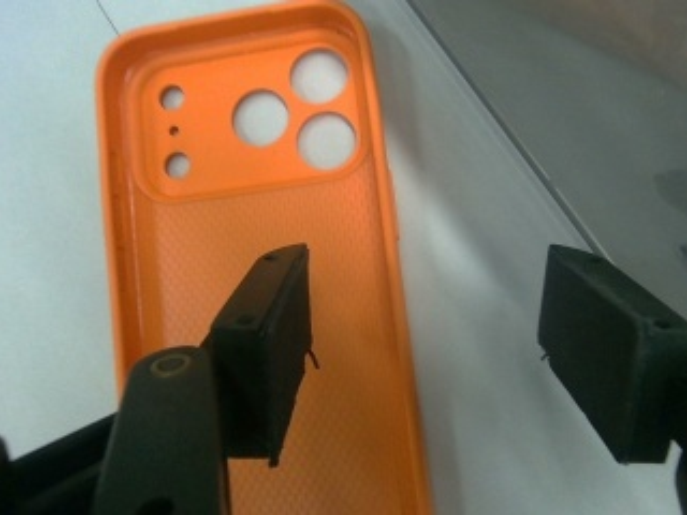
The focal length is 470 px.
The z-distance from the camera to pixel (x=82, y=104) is 5.9 in.
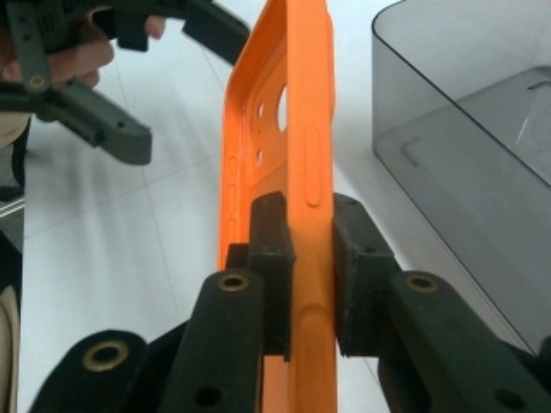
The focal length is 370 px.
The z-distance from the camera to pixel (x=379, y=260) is 2.9 in.
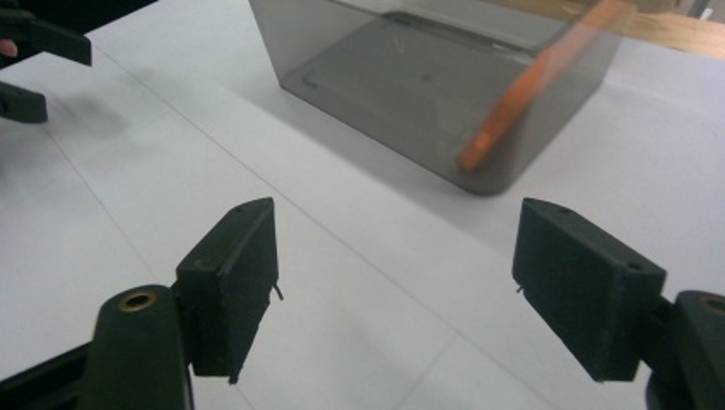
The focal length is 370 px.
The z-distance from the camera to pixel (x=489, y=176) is 8.5 in.
